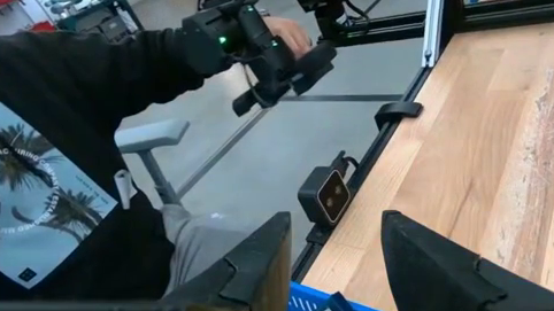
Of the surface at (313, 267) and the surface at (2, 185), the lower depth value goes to the surface at (313, 267).
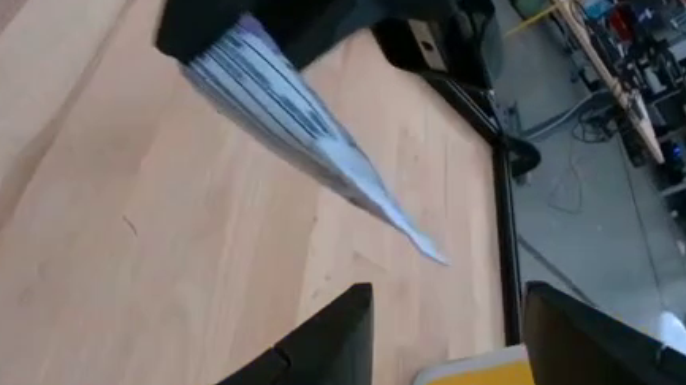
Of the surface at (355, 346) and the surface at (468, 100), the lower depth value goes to the surface at (355, 346).
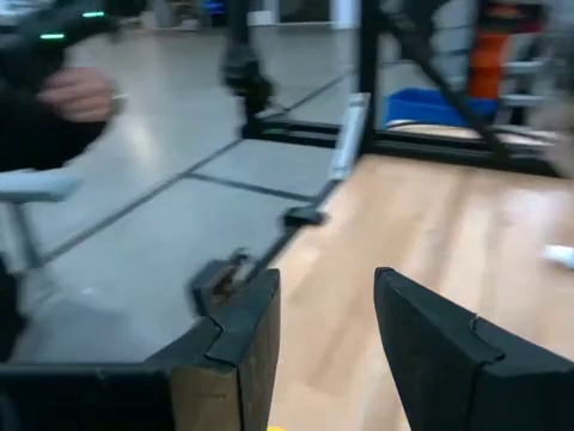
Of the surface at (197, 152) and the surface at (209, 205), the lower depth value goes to the surface at (209, 205).
